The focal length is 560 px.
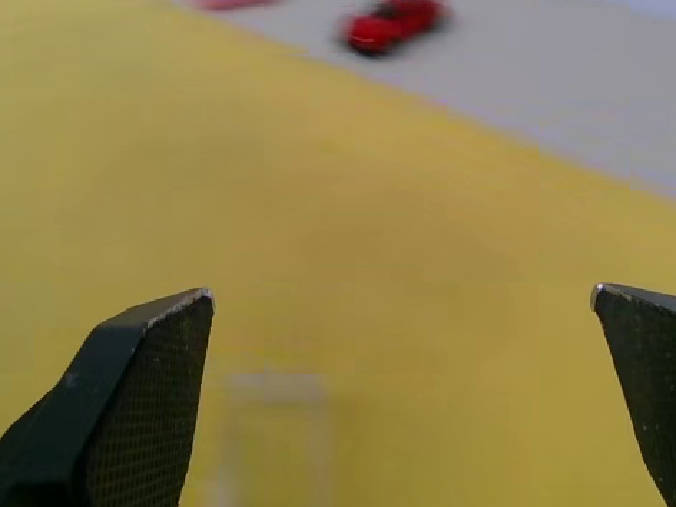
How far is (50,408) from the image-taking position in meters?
0.062

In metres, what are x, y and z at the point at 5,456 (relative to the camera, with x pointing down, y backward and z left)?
(0.021, -0.058, 0.034)

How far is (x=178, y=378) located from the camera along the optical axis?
0.085 m

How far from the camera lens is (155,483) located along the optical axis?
74 mm

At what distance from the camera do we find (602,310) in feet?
0.322

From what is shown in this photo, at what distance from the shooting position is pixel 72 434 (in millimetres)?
58

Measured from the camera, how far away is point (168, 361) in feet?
0.261

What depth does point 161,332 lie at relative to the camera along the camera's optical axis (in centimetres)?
7.7

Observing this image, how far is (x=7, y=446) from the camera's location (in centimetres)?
5.9

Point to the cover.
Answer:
(272, 467)
